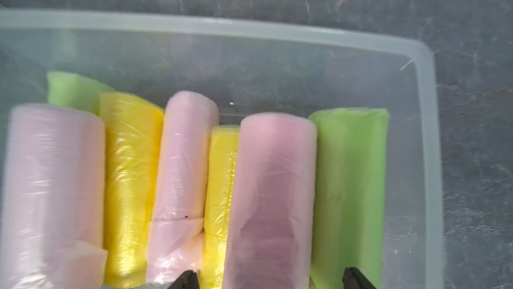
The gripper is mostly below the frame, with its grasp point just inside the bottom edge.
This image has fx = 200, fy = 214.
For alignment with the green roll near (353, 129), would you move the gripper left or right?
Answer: Right
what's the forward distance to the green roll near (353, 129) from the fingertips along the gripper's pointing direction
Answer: 0.059 m
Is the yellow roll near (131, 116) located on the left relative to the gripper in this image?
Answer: Yep
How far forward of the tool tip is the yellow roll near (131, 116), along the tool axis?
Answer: 0.094 m
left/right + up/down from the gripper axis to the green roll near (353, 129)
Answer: Right by 0.051 m, then up by 0.055 m
